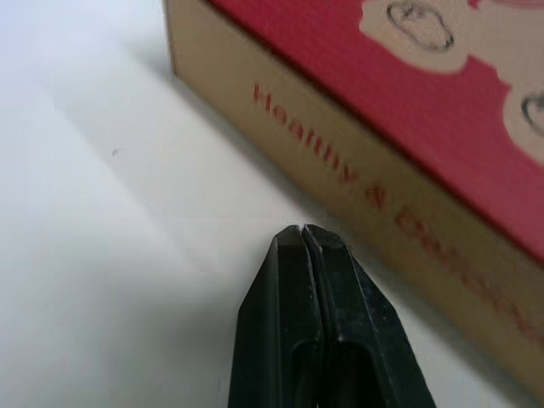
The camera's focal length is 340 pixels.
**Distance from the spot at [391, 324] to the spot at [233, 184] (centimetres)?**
6.9 centimetres

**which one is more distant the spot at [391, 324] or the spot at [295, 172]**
The spot at [295, 172]

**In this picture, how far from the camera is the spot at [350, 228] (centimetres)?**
10.5 centimetres

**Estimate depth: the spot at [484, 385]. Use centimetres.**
8.9 centimetres

